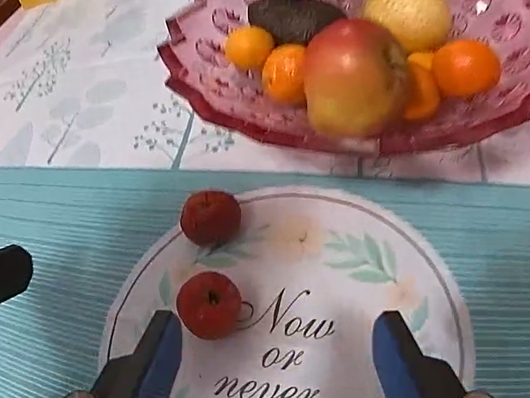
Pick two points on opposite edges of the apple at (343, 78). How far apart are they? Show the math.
Real size ≈ 5.6 cm
Edges: (303, 81), (409, 75)
Size in pixels = √((409 - 303)² + (81 - 75)²) = 106 px
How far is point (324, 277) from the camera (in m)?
0.228
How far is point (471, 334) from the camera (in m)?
0.194
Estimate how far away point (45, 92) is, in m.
0.393
